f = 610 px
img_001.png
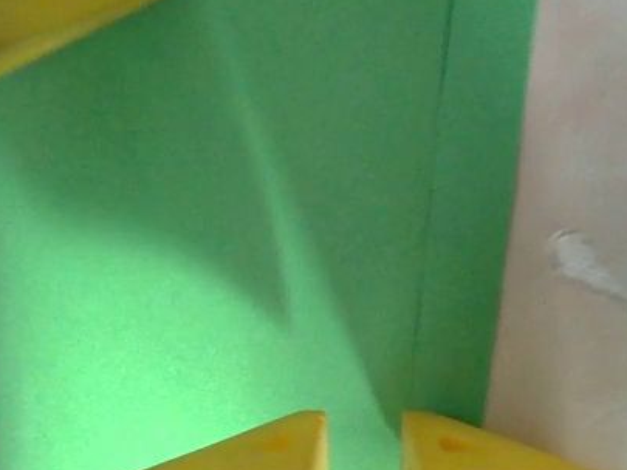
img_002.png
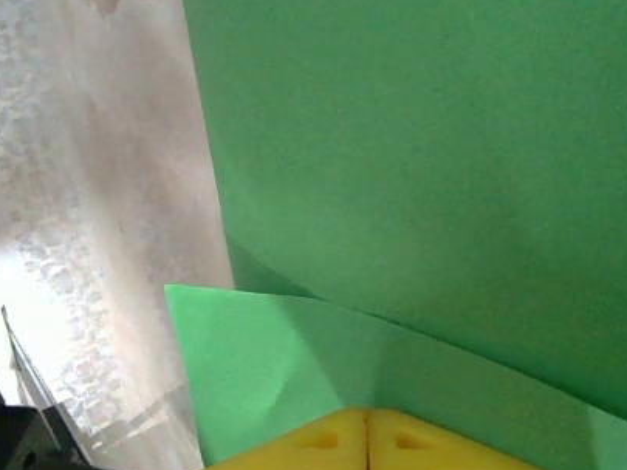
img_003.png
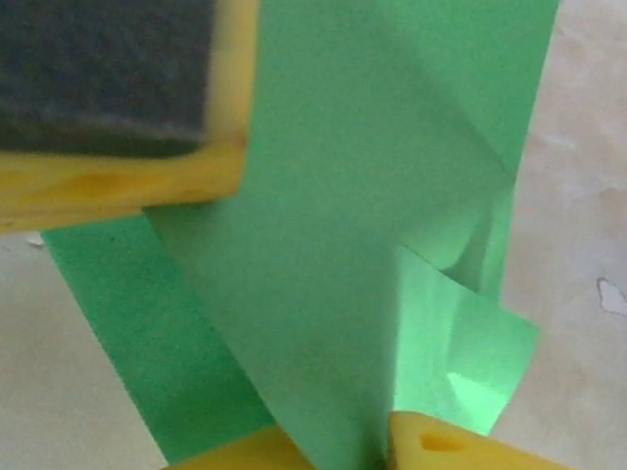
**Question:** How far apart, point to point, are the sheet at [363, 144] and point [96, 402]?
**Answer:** Between the sheet at [363, 144] and point [96, 402], the distance is 69 mm.

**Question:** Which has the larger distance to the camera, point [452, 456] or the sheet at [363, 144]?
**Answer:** Of the two, point [452, 456] and the sheet at [363, 144], the farther is the sheet at [363, 144].

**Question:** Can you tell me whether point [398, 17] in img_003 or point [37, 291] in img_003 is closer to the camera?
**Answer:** Between point [398, 17] in img_003 and point [37, 291] in img_003, the lens is nearest to point [37, 291] in img_003.

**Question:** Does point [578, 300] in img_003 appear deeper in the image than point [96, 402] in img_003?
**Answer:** Yep

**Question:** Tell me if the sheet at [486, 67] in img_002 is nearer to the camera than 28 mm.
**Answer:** Nope

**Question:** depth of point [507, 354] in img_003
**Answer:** The distance between the lens and point [507, 354] in img_003 is 129 mm.

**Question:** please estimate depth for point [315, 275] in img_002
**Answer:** Seen from the camera, point [315, 275] in img_002 lies at a depth of 101 mm.

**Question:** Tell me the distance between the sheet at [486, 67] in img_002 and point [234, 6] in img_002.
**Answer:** The direct distance between the sheet at [486, 67] in img_002 and point [234, 6] in img_002 works out to 53 mm.

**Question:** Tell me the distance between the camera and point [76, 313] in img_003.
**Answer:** Looking through the camera, point [76, 313] in img_003 is about 110 mm away.

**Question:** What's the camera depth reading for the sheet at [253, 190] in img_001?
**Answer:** The sheet at [253, 190] in img_001 has a depth from the camera of 101 mm.

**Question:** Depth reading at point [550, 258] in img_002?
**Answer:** Point [550, 258] in img_002 has a depth from the camera of 61 mm.

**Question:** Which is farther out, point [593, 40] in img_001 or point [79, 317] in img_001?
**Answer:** Of point [593, 40] in img_001 and point [79, 317] in img_001, the more remote from the camera is point [79, 317] in img_001.

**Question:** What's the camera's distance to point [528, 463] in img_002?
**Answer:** The scene depth at point [528, 463] in img_002 is 72 mm.

